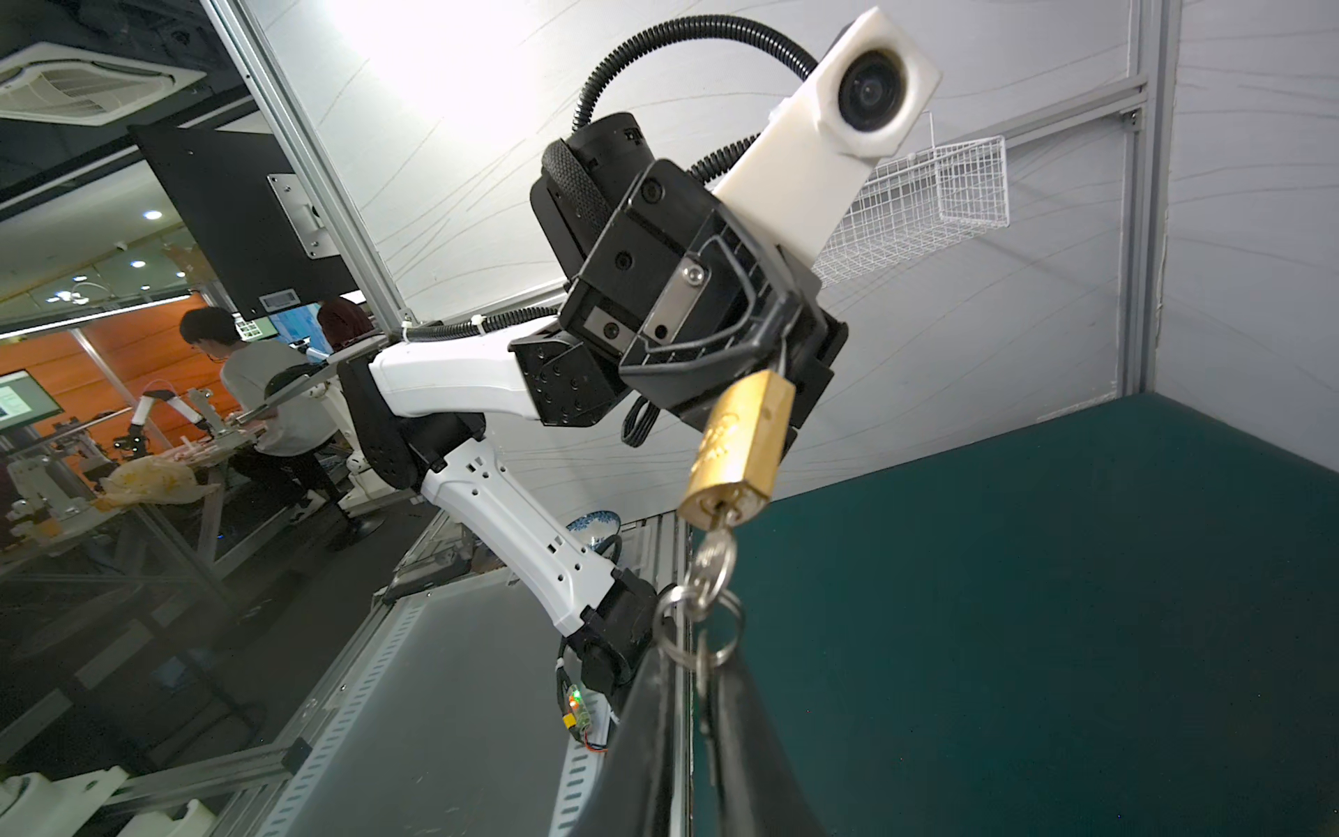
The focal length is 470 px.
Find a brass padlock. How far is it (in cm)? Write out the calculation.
Location: (736, 466)
Edge pixels: (717, 524), (768, 370)
Apparent size = sqrt((768 - 717)**2 + (524 - 370)**2) = 162 px
Real size ~ 2.9 cm
Depth = focal length * real size / apparent size = 470 * 2.9 / 162 = 8.4 cm
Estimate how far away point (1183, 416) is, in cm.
63.7
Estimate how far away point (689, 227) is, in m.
0.165
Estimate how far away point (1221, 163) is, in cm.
53.8
